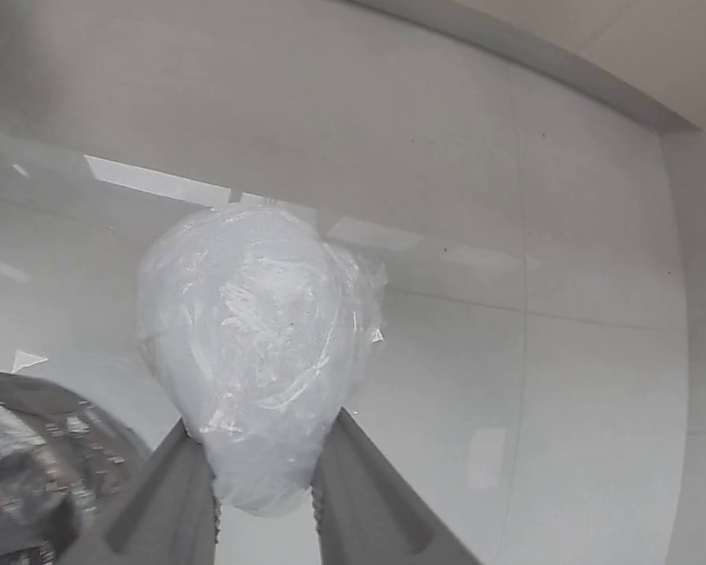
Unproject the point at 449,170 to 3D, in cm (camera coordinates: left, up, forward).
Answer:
(-14.4, 15.7, 58.4)

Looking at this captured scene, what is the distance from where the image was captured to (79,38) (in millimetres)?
407

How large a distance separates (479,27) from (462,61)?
0.07 metres

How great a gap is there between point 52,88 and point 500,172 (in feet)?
2.18

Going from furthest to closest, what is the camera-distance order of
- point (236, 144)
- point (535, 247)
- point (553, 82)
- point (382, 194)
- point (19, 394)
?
point (553, 82)
point (535, 247)
point (382, 194)
point (236, 144)
point (19, 394)

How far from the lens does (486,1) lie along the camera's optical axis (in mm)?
502

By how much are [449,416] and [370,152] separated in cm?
35.7

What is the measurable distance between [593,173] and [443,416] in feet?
1.71

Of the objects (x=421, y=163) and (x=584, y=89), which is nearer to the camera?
(x=421, y=163)

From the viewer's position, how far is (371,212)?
52.7cm

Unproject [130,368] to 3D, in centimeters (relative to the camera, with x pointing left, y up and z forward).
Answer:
(23.2, -10.2, 39.8)

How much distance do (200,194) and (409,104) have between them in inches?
13.39

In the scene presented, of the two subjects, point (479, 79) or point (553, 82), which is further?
point (553, 82)

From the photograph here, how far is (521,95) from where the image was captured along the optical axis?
0.68 metres

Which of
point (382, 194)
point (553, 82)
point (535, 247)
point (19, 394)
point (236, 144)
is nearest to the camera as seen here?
point (19, 394)

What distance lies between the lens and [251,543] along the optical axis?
41.7 centimetres

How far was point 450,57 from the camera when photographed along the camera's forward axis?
2.069 feet

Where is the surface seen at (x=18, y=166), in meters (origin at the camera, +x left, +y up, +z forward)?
(0.396, 0.124, 0.366)

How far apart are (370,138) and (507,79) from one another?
0.33m

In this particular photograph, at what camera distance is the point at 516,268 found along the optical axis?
60.0 cm

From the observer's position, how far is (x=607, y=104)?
30.41 inches

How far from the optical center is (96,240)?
397 mm

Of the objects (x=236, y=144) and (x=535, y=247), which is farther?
(x=535, y=247)
